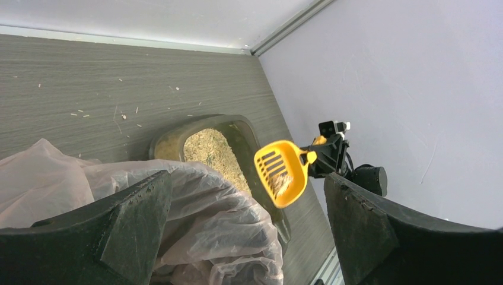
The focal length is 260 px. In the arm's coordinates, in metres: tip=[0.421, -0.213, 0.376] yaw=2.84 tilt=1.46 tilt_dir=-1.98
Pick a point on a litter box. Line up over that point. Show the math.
Litter box: at (233, 124)
Where the gripper would land: (81, 248)
Error right in the picture ≈ 0.199 m
Error up in the picture ≈ 0.268 m
Picture right, in the arm's axes = (cos(yaw), sin(yaw)) = (cos(2.84), sin(2.84)) = (-0.955, 0.297)
Picture up, in the arm's axes = (-sin(yaw), cos(yaw)) = (-0.297, -0.955)
Move = error right × picture right + error up × picture up = 0.199 × (-0.955, 0.297) + 0.268 × (-0.297, -0.955) = (-0.270, -0.197) m
Goal = tip + move = (0.421, -0.213) + (-0.270, -0.197) = (0.151, -0.410) m
Distance to move = √((-0.270)² + (-0.197)²) = 0.334 m
Lined up already (within 0.02 m)? 0.334 ≥ 0.02, so no
